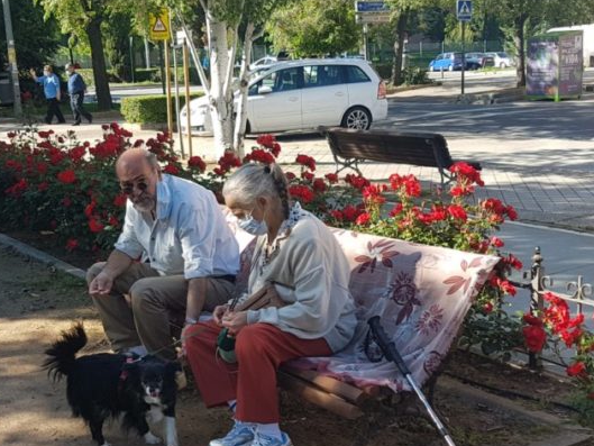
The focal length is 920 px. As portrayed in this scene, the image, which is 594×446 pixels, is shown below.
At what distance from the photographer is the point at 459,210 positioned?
200 inches

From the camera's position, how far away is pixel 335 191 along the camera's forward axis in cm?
661

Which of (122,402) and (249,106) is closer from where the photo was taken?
(122,402)

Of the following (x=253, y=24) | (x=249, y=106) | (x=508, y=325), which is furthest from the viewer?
(x=249, y=106)

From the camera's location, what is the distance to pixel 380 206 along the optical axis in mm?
5670

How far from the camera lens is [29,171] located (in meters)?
8.65

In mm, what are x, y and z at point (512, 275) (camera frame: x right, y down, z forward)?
(1656, 406, 7027)

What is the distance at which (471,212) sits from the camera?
537 cm

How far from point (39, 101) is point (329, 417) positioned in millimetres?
29073

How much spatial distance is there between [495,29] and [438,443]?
258 feet

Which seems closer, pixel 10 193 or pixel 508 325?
pixel 508 325

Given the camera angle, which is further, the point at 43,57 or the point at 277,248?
the point at 43,57

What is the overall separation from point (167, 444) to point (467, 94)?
2589cm

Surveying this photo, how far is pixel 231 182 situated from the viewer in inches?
158

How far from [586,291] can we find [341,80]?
1453 centimetres

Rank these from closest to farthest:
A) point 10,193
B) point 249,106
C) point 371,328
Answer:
point 371,328 < point 10,193 < point 249,106

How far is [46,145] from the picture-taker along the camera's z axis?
10.1 m

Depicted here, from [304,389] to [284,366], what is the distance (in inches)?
7.9

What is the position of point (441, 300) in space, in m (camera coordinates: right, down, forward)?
(0.63, 0.34, 3.97)

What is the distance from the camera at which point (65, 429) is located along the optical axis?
14.9ft

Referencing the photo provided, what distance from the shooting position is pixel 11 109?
104 feet

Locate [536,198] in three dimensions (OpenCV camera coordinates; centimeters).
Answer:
(282, -29, 1081)

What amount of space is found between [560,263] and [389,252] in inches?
143
